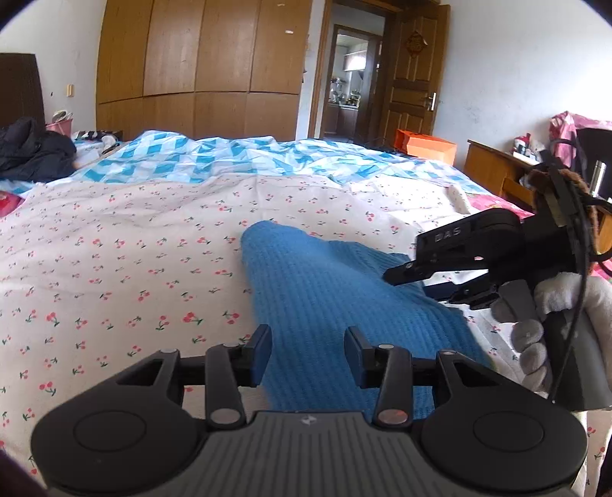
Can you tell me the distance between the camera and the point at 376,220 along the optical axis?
17.79 inches

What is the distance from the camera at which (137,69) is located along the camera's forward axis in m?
1.484

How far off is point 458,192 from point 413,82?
2.353 meters

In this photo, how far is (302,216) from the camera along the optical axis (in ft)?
1.498

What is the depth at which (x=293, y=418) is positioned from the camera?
59 mm

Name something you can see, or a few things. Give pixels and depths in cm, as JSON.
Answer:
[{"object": "wooden wardrobe", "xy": [199, 65], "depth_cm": 163.8}, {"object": "cherry-print bedsheet", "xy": [134, 249], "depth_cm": 33.0}, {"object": "wooden desk", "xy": [493, 168], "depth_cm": 130.4}, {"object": "orange box", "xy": [430, 147], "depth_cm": 112.8}, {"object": "open door", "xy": [413, 77], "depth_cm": 221.8}, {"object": "blue knit garment", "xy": [325, 291], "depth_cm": 22.8}]

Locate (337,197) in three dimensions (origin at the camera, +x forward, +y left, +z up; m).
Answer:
(0.480, -0.051, 0.118)

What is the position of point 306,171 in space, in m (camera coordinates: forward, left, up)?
(0.724, 0.005, 0.249)

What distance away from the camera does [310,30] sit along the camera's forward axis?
1982 mm

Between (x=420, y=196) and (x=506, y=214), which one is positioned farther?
(x=420, y=196)

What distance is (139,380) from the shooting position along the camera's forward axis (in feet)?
0.243

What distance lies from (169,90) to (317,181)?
6.217 feet

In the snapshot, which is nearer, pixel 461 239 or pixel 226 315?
pixel 461 239

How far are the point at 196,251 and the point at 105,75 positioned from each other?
230.6cm

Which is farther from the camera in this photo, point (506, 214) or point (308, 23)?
point (308, 23)

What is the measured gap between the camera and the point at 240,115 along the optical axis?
1.970 m

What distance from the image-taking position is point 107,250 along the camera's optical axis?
0.313m

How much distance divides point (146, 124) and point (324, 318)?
90.84 inches
